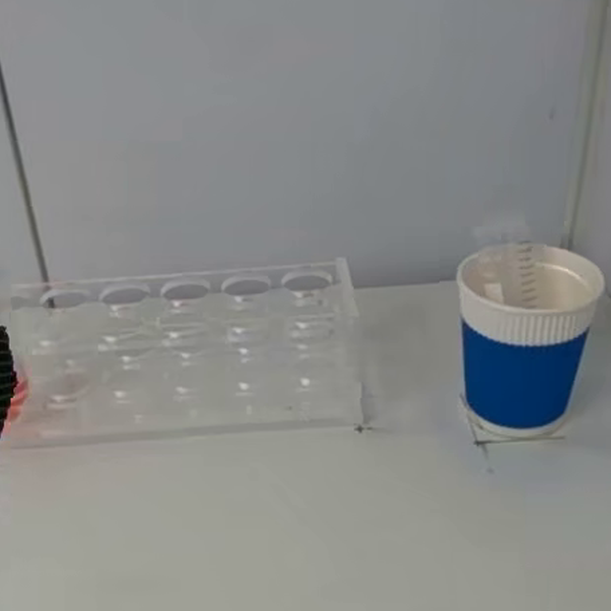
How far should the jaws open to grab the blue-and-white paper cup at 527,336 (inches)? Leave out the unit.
2.5

